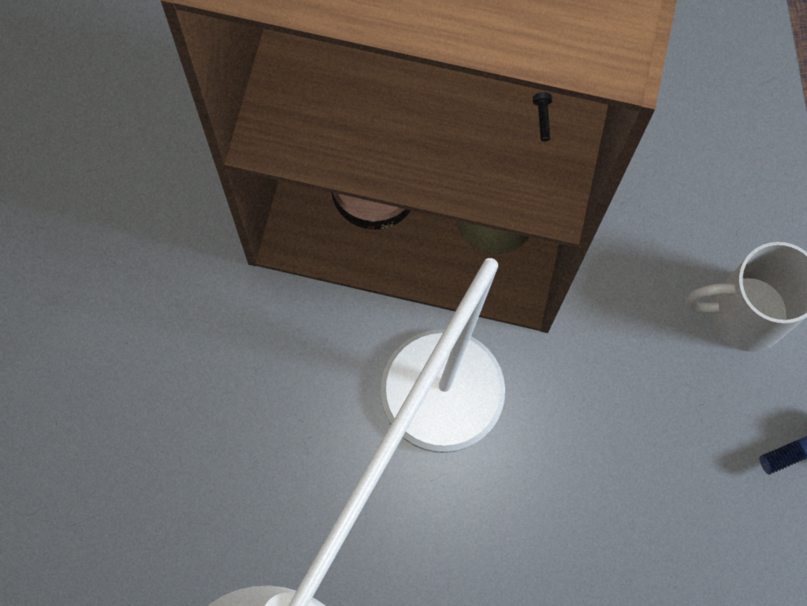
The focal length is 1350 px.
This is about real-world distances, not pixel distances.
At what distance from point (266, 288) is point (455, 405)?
0.715ft

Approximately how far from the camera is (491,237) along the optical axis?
1260mm

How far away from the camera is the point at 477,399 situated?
1.267m

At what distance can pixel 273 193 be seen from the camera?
131.8 centimetres

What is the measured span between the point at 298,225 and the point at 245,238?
0.319 feet

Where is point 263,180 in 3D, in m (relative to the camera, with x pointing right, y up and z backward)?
(-0.129, 0.113, -1.248)

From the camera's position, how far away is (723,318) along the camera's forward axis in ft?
4.171

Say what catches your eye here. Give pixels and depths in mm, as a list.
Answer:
- mug (767, 292): 1313 mm

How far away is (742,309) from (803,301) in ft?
0.247

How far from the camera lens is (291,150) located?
105.9cm

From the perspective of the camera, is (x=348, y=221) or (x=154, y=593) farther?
(x=348, y=221)

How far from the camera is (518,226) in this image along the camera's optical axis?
3.428 feet

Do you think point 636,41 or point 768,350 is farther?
point 768,350

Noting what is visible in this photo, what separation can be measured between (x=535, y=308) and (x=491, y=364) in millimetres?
73

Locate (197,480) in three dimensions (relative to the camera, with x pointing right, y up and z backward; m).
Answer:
(-0.193, -0.166, -1.261)

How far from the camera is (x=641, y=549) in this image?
1250 mm

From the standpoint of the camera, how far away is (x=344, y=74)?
3.533 ft

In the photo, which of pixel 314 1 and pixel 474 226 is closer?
pixel 314 1
